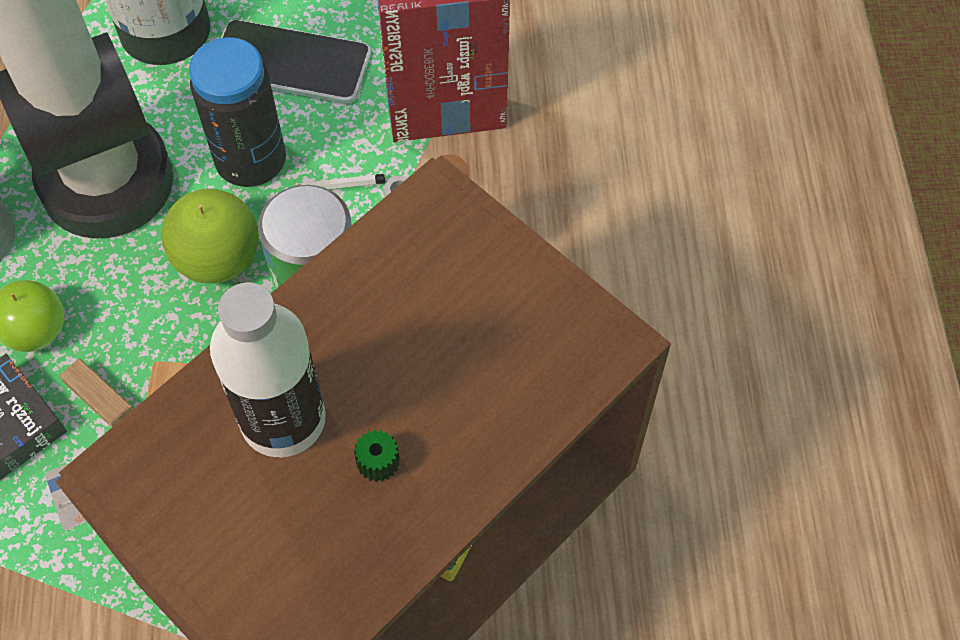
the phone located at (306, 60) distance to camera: 126.9 cm.
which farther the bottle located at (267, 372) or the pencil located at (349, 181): The pencil.
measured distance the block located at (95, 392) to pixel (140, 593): 17.1 cm.
